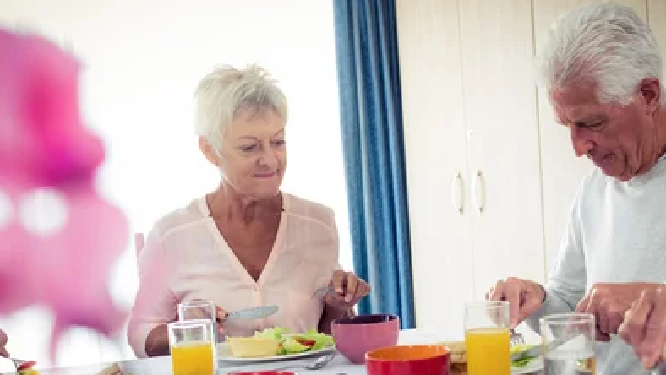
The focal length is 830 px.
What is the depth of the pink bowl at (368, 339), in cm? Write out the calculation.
Endpoints: (332, 335), (399, 335)
Actual size ≈ 13.4 cm
Apparent size = 399 − 332 = 67 px
Distance = focal length × actual size / apparent size = 830 × 13.4 / 67 = 166.0 cm
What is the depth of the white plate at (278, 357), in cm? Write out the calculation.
Endpoints: (220, 352), (332, 351)
Actual size ≈ 23.7 cm
Apparent size = √((332 − 220)² + (352 − 351)²) = 112 px
Distance = focal length × actual size / apparent size = 830 × 23.7 / 112 = 175.6 cm
